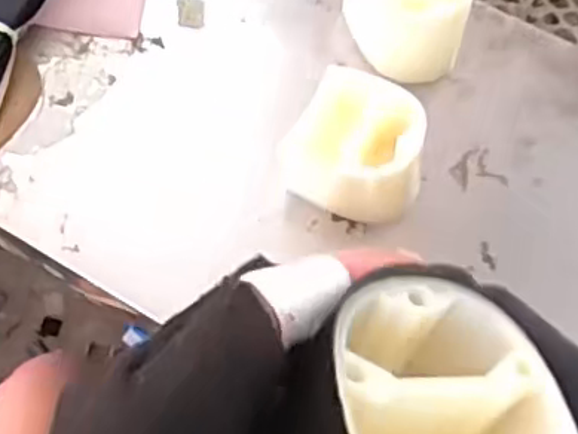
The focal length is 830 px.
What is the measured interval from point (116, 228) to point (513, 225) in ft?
0.59

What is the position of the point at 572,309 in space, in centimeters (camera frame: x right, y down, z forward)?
(12.2, 4.0, 37.0)

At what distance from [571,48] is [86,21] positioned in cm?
24.6

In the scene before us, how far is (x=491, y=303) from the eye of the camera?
0.610 feet

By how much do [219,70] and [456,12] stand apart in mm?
116

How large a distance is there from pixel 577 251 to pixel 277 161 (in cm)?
14.1

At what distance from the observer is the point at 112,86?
40.0 centimetres

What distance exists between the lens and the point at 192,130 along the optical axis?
39.6 centimetres

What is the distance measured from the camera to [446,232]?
0.38 meters

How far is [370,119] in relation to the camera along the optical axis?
36.4cm

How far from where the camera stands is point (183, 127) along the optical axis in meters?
0.40

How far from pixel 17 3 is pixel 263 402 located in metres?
0.29

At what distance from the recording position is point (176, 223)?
37.7 cm

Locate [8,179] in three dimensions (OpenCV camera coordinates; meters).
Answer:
(-0.130, -0.018, 0.375)

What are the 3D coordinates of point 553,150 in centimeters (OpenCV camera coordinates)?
(12.4, -3.1, 40.3)

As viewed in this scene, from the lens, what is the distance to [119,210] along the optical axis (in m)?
0.38

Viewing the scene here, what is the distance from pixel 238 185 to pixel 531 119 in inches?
5.74

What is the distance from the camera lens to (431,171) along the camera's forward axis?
1.295ft
